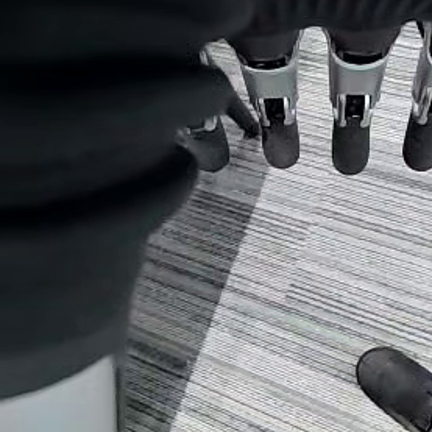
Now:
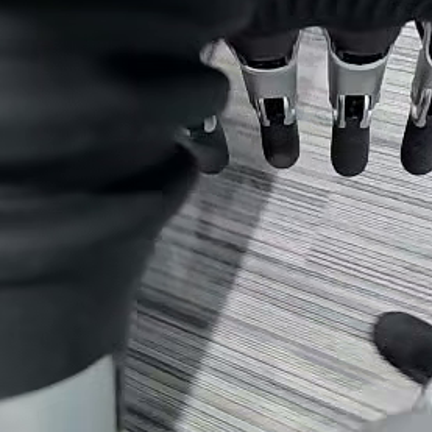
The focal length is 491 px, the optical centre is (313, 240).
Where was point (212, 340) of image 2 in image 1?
[191, 381]
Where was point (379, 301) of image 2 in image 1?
[360, 340]
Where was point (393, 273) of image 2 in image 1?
[374, 310]
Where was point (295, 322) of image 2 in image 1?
[275, 361]
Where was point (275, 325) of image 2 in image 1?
[254, 364]
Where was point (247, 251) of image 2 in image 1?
[224, 287]
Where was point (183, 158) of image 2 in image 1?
on the gripper
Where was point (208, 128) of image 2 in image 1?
on the gripper
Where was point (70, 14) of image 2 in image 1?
on the gripper
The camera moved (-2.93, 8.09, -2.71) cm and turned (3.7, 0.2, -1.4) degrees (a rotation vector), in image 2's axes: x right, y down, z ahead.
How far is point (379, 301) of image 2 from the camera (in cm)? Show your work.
Same point in image 1: (360, 340)
Lens distortion: small
With the camera's turn undone = (360, 340) rotated by (-3.7, -0.2, 1.4) degrees = (356, 375)
Shift in y = 375 - 301 = 74 px
Pixels from centre = 375 - 240 = 135 px
Depth = (focal length · move down - pixels from centre · move ahead) / shift = (491 · 8.09 - 135 · (-2.71)) / 74 = (3972.19 - (-365.85)) / 74 = 4338.04 / 74 = 58.6 cm
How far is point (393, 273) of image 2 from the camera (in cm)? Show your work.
Same point in image 1: (374, 310)
Lens distortion: small
With the camera's turn undone = (374, 310) rotated by (-3.7, -0.2, 1.4) degrees = (371, 344)
Shift in y = 344 - 273 = 71 px
Pixels from centre = 344 - 240 = 104 px
Depth = (focal length · move down - pixels from centre · move ahead) / shift = (491 · 8.09 - 104 · (-2.71)) / 71 = (3972.19 - (-281.84)) / 71 = 4254.03 / 71 = 59.9 cm
